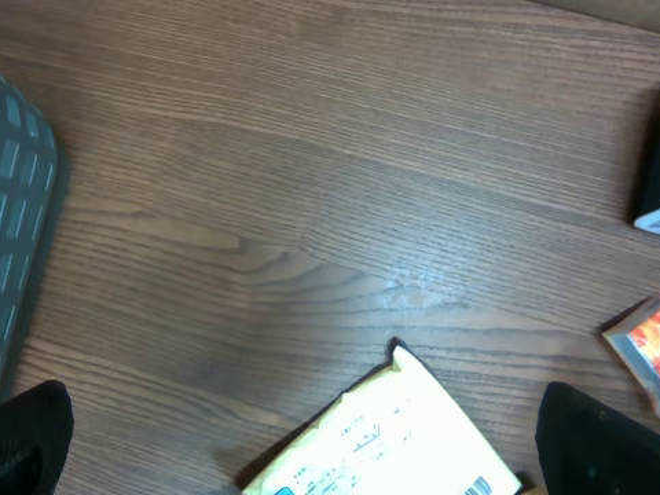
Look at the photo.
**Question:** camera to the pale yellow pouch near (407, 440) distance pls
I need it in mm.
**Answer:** Somewhere near 322 millimetres.

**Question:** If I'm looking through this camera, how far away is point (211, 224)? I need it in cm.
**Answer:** It's roughly 35.5 centimetres from the lens.

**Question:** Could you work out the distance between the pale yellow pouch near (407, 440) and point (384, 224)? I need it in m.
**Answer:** About 0.161 metres apart.

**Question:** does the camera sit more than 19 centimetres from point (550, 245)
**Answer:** yes

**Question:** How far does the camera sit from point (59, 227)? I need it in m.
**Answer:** 0.348 metres from the camera.

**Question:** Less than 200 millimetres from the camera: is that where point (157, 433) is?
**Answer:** no

